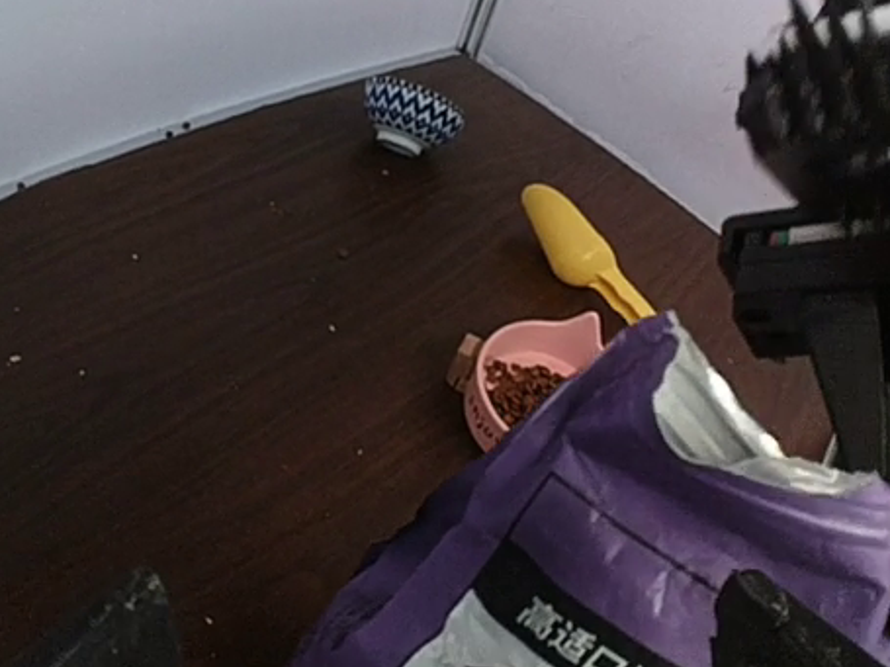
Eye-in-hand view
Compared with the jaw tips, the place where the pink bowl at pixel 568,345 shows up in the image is higher.
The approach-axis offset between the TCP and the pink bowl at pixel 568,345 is 15.7 inches.
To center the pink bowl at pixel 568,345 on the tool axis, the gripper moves 3.9 inches to the right and 7.2 inches down.
